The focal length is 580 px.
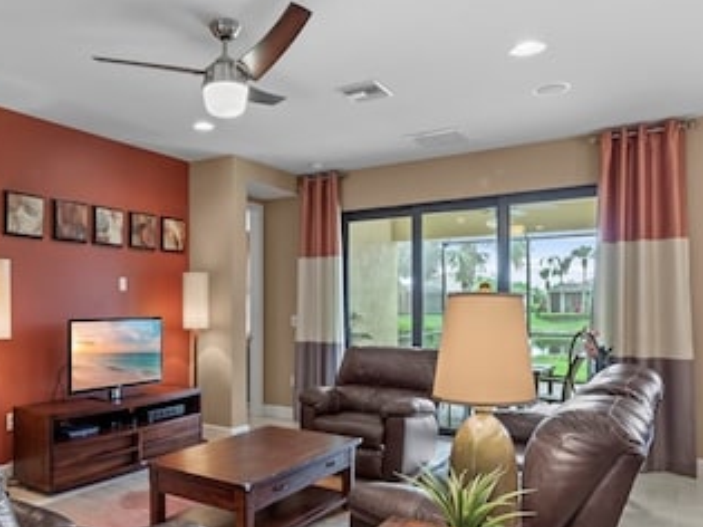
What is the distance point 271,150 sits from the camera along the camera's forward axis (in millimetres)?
5656

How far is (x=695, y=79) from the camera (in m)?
4.32

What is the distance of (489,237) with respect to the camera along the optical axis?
609 cm

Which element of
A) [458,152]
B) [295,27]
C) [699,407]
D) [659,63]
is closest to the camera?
[295,27]

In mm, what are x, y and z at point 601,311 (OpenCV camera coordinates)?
(2008, 439, 5269)

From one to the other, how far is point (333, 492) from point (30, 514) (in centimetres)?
216

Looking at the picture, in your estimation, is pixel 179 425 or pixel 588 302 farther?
pixel 588 302

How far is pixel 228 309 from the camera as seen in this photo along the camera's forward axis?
18.4ft

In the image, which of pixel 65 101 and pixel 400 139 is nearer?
pixel 65 101

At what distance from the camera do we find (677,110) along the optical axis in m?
4.97

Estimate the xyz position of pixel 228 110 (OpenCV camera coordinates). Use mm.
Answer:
(-622, -729, 2847)

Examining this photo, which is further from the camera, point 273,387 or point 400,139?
point 273,387

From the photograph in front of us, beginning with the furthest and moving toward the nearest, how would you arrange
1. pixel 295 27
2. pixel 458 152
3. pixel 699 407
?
pixel 458 152 → pixel 699 407 → pixel 295 27

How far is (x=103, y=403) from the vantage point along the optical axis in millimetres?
4184

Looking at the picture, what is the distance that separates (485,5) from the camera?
10.3 ft

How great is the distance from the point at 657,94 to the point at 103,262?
14.4 ft

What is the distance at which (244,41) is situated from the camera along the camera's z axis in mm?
3210

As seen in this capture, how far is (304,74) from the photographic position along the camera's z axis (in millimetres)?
3832

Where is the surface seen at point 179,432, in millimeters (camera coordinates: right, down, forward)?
(-1479, 1434, 4640)

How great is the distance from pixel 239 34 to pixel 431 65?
1276 mm

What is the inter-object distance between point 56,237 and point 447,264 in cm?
383

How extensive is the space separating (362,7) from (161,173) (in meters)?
3.18

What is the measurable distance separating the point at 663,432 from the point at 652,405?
2.92 m
